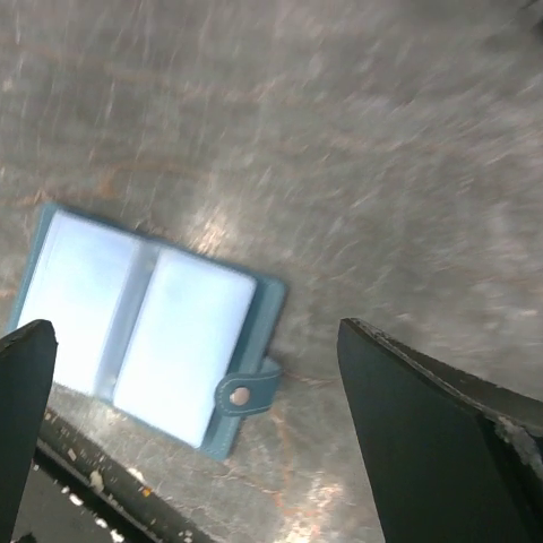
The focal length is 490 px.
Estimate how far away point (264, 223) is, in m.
0.270
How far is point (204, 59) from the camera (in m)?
0.285
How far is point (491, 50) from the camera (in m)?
0.240
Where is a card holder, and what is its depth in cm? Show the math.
Pixel: (164, 316)
Opposite edges: (121, 409), (177, 247)
Size in pixels = √((177 - 121)² + (409 - 247)²) = 171 px
Actual size ≈ 9.9 cm
Distance = focal length · actual size / size in pixels = 490 · 9.9 / 171 = 28.4 cm
